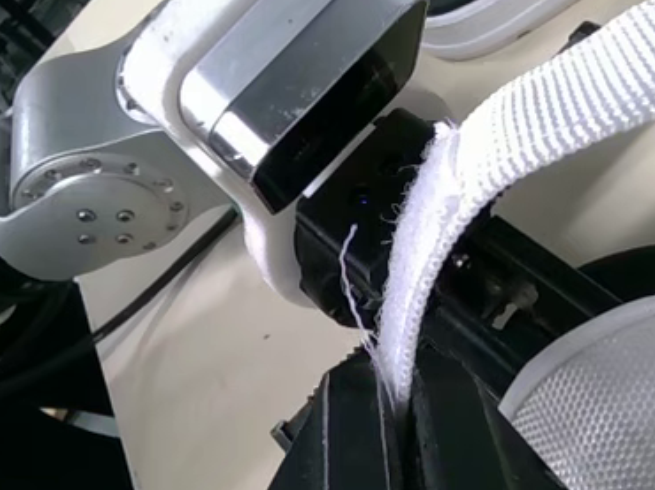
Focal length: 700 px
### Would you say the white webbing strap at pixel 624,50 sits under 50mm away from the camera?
Nope

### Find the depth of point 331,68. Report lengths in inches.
4.4in

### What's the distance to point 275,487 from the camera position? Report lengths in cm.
6.9cm

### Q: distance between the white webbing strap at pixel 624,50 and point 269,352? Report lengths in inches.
7.7in

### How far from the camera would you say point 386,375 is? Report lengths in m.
0.087m

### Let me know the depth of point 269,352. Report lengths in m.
0.252m

